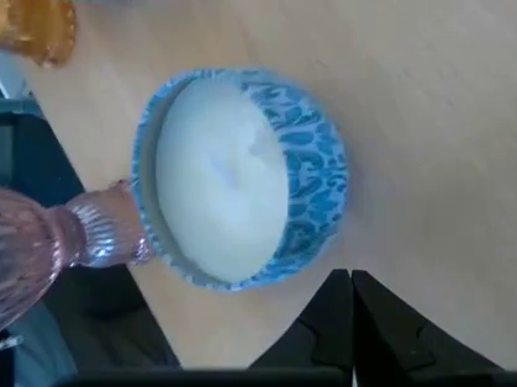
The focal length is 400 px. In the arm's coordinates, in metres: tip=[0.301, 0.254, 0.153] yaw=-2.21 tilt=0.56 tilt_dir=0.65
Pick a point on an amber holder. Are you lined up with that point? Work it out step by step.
Amber holder: at (15, 26)
Going straight down, the gripper lands at: (376, 273)
Error right in the image ≈ -0.150 m
Error up in the image ≈ 0.084 m
Image right, in the arm's axes = (cos(yaw), sin(yaw)) = (cos(-2.21), sin(-2.21)) = (-0.597, -0.803)
Image up, in the arm's axes = (-sin(yaw), cos(yaw)) = (0.803, -0.597)
Move = error right · image right + error up · image up = -0.150 · (-0.597, -0.803) + 0.084 · (0.803, -0.597) = (0.157, 0.070) m
New position = tip + move = (0.301, 0.254) + (0.157, 0.070) = (0.458, 0.324) m
Distance to move = √(0.157² + 0.070²) = 0.172 m
Lined up (within 0.02 m)? 0.172 ≥ 0.02, so no
